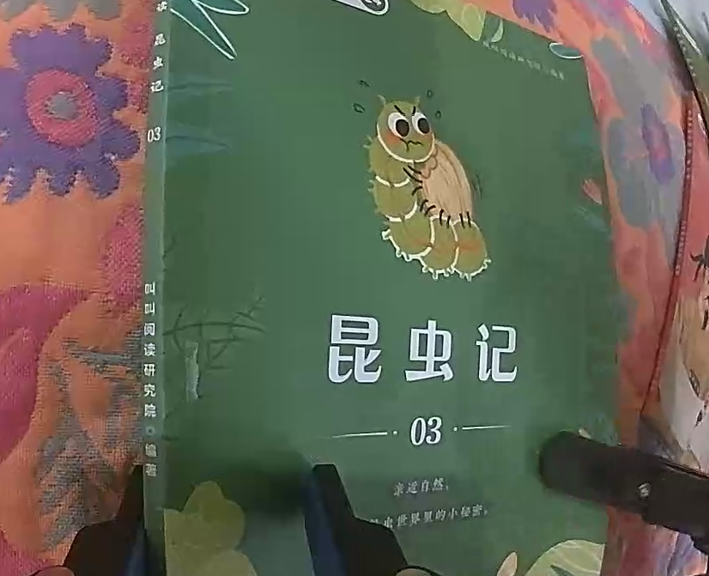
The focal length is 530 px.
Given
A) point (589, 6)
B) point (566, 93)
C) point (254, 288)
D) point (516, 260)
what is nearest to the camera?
point (254, 288)

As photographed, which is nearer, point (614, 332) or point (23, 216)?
point (23, 216)

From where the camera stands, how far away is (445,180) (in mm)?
147

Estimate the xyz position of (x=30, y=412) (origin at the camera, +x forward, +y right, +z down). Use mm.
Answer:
(87, -63, 24)

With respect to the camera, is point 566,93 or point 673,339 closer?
point 566,93

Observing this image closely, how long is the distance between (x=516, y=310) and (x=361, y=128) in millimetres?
69

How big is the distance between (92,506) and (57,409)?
0.02 meters

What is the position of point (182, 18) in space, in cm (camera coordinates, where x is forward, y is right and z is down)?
(10.9, -3.7, -6.5)

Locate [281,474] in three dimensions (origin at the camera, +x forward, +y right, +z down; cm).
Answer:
(11.3, -1.6, 4.2)

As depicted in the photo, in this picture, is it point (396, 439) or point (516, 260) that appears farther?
point (516, 260)

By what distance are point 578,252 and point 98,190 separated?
0.503 feet

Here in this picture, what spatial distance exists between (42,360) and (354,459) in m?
0.08

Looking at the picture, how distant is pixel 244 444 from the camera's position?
11.0 centimetres

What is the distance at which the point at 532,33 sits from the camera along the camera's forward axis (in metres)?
0.19

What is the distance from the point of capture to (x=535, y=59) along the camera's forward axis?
180 mm

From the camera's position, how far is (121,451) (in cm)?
9.7

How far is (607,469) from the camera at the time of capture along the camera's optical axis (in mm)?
152

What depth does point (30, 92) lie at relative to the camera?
0.297 feet

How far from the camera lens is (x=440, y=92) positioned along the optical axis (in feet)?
0.49

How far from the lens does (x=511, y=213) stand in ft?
0.52

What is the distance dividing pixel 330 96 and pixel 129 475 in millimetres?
103

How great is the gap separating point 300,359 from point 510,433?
72 millimetres

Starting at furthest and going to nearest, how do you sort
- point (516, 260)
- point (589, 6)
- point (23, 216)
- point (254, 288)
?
1. point (589, 6)
2. point (516, 260)
3. point (254, 288)
4. point (23, 216)
